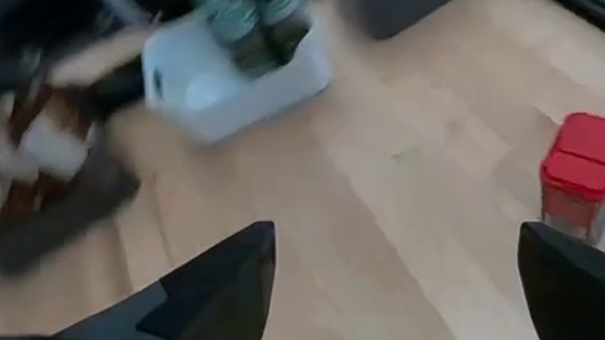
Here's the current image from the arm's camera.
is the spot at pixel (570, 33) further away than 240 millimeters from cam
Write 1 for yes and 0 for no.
1
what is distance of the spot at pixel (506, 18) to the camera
About 509 millimeters from the camera.
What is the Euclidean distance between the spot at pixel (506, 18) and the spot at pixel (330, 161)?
About 255 millimeters, straight-line.
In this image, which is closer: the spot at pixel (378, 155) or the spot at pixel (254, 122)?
Closer: the spot at pixel (378, 155)
